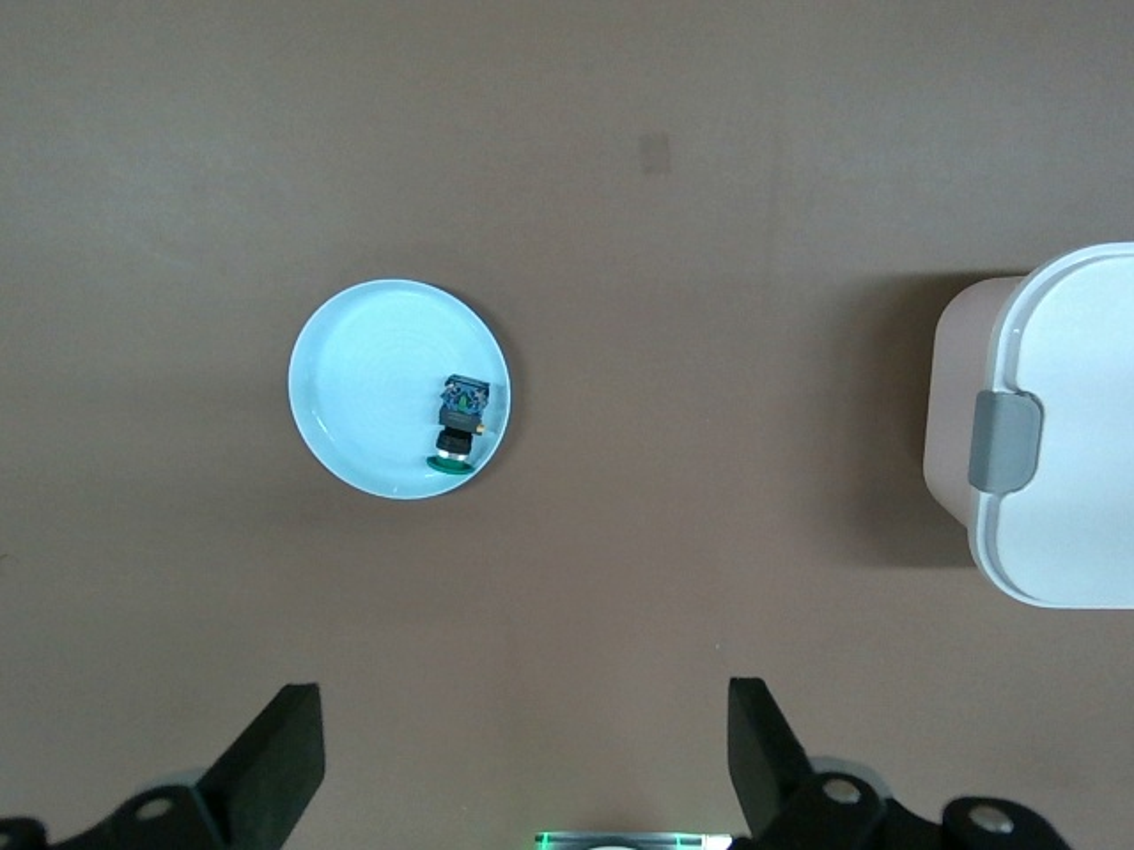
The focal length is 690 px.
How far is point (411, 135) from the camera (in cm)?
53.5
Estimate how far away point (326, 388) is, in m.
0.581
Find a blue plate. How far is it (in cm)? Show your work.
Pixel: (376, 355)
Edges: (289, 389), (509, 389)
Size in pixels = 509 - 289 = 220 px
Physical size ≈ 18.4 cm
Distance from the camera = focal length × physical size / size in pixels = 690 × 18.4 / 220 = 57.7 cm
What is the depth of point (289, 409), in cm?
59.0
